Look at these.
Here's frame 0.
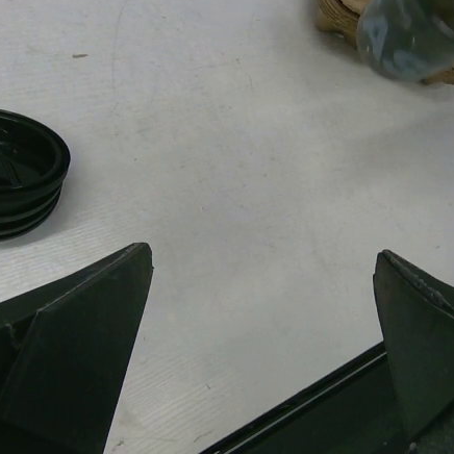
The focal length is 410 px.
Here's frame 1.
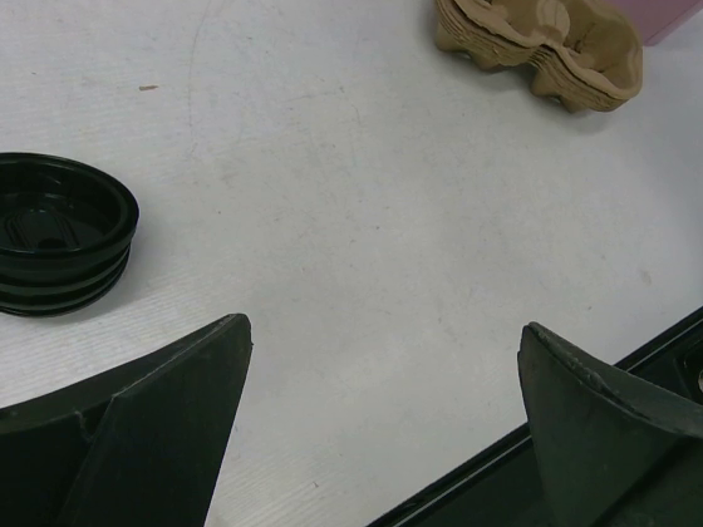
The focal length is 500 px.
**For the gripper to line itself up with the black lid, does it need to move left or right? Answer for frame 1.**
Left.

